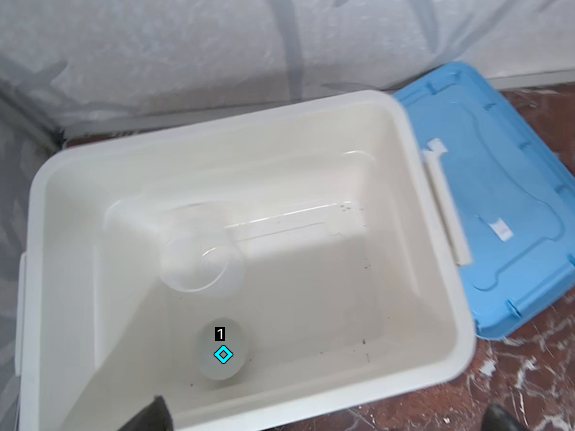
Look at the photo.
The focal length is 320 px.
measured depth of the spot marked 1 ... 36.8 centimeters
